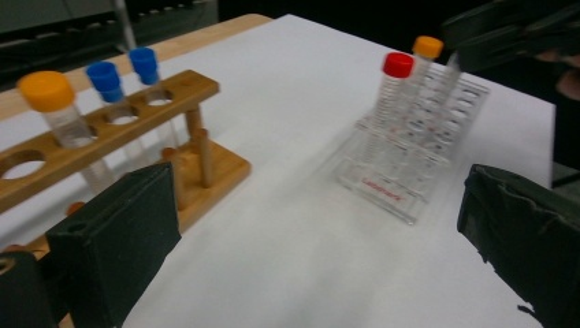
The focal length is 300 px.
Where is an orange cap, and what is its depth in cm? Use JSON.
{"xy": [45, 88], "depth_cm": 14.5}
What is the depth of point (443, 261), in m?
0.237
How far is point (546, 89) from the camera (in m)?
0.873
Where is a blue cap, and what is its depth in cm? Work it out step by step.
Pixel: (141, 55)
Opposite edges: (135, 69), (157, 62)
Apparent size = sqrt((157 - 135)^2 + (69 - 62)^2) = 23 px
Real size: about 1.4 cm
Distance from the camera = focal length * real size / apparent size = 300 * 1.4 / 23 = 18.3 cm
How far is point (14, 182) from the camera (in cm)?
15.0
